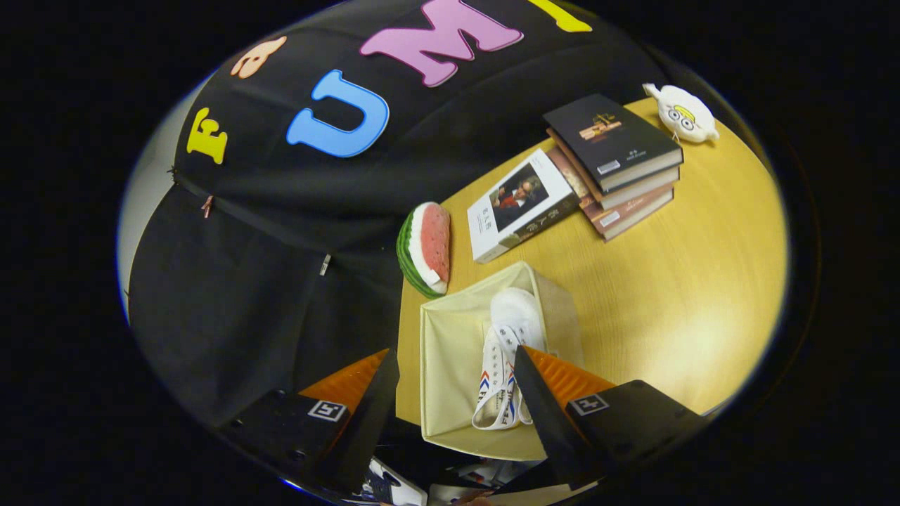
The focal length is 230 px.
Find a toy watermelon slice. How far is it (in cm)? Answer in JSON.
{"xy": [423, 239], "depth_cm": 59.2}
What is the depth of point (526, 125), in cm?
61.0
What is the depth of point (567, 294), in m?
0.35
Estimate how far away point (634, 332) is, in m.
0.26
